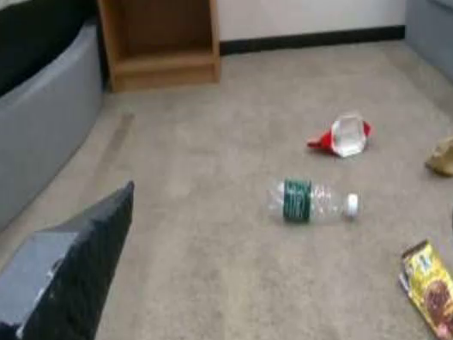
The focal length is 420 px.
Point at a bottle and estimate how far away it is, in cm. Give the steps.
Position in the image: (296, 200)
Edges: (269, 201), (359, 201)
Size in pixels = 359 - 269 = 90 px
Actual size ≈ 19.2 cm
Depth = focal length × actual size / size in pixels = 420 × 19.2 / 90 = 89.6 cm
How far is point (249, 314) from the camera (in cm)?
67.6
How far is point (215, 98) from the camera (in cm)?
143.6
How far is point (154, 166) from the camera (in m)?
1.085
